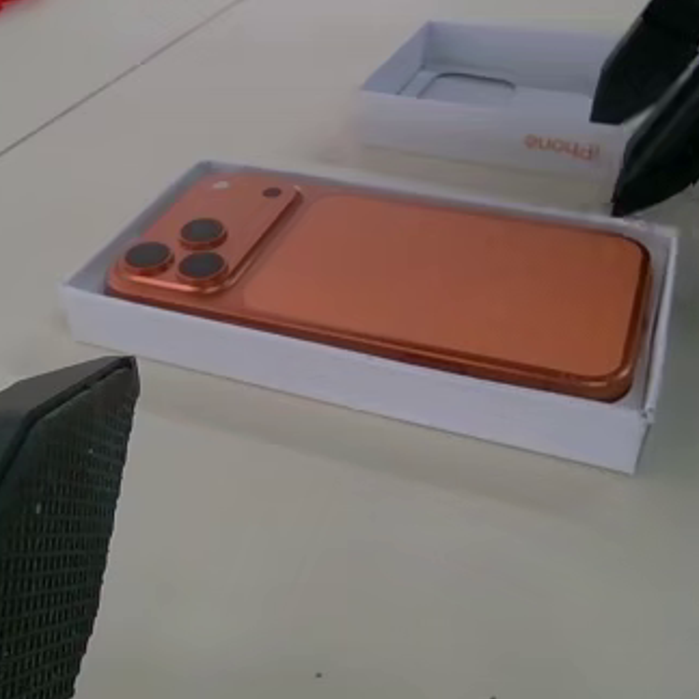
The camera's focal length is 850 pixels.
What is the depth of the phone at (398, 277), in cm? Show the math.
Real span ~ 15.4 cm
Endpoints: (144, 230), (641, 322)
Apparent span = sqrt((641 - 144)**2 + (322 - 230)**2) = 505 px
Depth = focal length * real span / apparent span = 850 * 15.4 / 505 = 25.9 cm
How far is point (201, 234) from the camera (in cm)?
26.6
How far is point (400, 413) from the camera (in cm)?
22.9
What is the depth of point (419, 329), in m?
0.23
